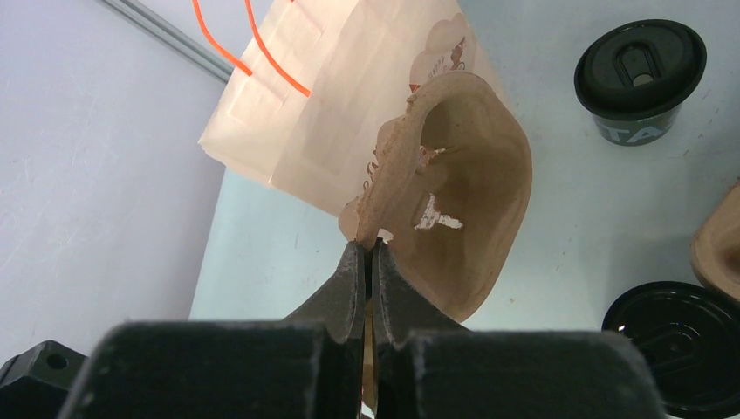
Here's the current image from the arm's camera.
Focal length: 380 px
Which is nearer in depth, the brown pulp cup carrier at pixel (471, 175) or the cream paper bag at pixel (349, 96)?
brown pulp cup carrier
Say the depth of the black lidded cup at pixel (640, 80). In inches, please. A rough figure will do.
12
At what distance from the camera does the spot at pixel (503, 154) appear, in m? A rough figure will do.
0.19
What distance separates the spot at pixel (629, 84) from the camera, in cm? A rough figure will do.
30
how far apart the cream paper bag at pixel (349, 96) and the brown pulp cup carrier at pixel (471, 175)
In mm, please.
117
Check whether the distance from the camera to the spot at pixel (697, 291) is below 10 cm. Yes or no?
No
